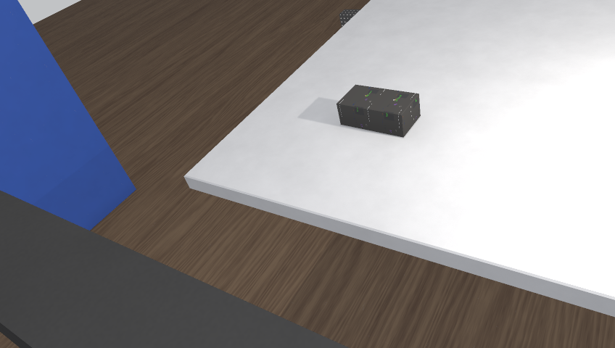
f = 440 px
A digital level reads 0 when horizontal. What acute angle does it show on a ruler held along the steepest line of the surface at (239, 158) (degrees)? 0°
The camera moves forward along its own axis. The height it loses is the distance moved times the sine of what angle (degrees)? 39°
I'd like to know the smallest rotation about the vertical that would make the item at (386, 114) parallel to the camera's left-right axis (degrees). 35°
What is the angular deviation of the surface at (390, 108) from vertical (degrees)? 89°
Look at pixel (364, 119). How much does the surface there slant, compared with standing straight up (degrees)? 0°
